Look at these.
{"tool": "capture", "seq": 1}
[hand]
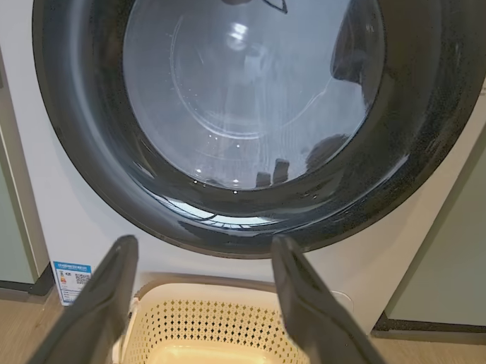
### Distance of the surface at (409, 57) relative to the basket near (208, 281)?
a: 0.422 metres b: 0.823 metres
a

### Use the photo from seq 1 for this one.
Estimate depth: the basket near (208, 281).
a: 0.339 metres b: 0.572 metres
b

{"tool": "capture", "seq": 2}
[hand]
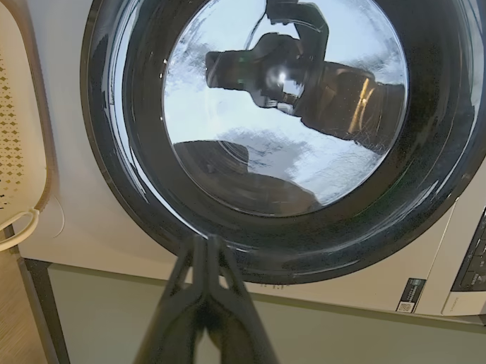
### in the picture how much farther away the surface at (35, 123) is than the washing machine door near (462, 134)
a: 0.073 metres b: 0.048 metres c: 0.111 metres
a

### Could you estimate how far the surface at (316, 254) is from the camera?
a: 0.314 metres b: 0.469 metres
b

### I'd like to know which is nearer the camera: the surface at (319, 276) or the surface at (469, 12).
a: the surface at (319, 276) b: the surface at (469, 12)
b

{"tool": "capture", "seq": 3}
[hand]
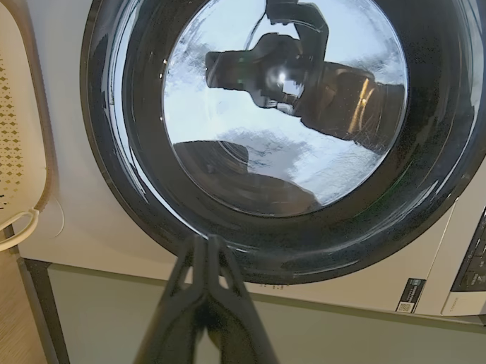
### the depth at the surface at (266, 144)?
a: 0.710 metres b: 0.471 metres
b

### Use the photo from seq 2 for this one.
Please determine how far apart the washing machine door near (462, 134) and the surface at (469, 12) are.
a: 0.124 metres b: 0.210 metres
a

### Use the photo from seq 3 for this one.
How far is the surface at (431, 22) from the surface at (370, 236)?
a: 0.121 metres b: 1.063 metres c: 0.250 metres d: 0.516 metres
c

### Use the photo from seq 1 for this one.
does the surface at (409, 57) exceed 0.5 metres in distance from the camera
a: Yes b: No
b

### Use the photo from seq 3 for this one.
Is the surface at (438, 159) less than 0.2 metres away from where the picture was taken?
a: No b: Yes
a

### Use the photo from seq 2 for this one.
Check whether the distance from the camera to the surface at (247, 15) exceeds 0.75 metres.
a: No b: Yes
a

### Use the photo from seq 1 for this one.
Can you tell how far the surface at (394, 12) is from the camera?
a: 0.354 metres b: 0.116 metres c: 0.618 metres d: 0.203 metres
a

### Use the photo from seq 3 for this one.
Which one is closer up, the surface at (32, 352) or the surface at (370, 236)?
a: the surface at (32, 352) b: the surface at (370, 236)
b

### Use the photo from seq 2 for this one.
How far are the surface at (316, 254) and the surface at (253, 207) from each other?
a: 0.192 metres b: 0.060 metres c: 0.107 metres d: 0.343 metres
c

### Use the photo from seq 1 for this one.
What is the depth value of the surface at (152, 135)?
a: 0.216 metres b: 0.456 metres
b

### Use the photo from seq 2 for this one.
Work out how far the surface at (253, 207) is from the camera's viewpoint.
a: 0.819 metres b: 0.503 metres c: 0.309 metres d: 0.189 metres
b

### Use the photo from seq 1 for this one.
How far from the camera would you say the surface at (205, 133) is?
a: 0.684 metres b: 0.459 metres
b

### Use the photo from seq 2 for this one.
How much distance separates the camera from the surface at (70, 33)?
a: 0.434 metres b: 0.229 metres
a

